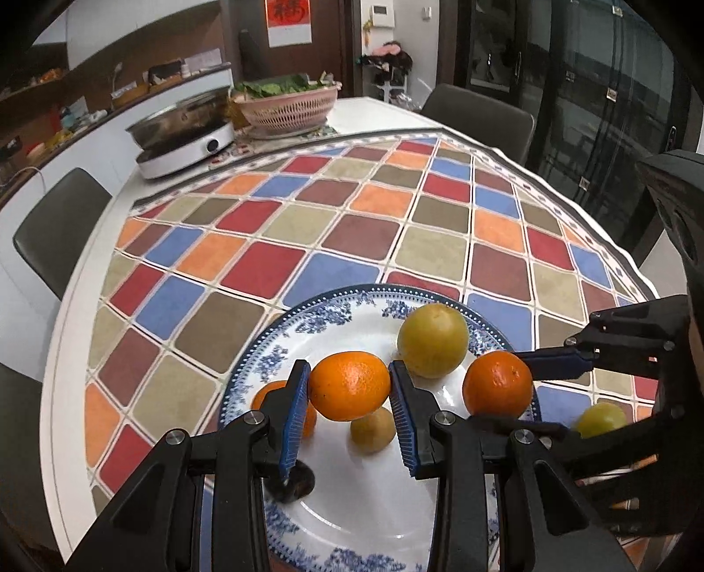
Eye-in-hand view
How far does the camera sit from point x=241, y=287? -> 9.5 inches
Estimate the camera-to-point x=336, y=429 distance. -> 6.3 inches
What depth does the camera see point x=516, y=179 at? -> 15.3 inches
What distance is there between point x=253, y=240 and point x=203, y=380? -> 6.5 inches
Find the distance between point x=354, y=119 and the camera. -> 23.2 inches
